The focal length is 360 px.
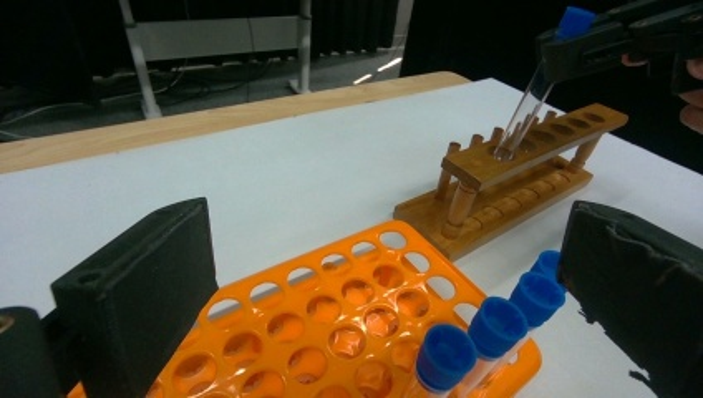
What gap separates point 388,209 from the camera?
0.34m

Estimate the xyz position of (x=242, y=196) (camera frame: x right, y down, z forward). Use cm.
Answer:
(-10.0, -0.3, 33.1)

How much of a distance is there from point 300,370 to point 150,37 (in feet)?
5.64

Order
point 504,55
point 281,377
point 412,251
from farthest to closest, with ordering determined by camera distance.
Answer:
1. point 504,55
2. point 412,251
3. point 281,377

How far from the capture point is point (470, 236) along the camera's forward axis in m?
0.30

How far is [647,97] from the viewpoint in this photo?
0.84 metres

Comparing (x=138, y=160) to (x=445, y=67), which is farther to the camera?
(x=445, y=67)

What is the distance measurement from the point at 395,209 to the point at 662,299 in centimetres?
26.0

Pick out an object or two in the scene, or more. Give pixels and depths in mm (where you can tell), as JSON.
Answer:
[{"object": "tube", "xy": [521, 116], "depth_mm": 252}, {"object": "wooden rack", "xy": [533, 166]}, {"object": "orange rack", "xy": [332, 317], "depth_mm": 197}]

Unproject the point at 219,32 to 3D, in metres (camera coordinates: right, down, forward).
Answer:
(-0.591, -0.749, 1.601)

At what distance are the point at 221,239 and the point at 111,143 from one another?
8.91 inches

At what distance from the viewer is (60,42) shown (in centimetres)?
130.3

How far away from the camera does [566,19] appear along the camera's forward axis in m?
0.21

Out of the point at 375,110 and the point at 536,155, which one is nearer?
the point at 536,155

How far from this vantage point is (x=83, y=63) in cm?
133.6

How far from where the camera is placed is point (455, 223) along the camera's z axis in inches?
11.23

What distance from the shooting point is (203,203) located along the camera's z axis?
81 millimetres

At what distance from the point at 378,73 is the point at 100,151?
2.19 meters
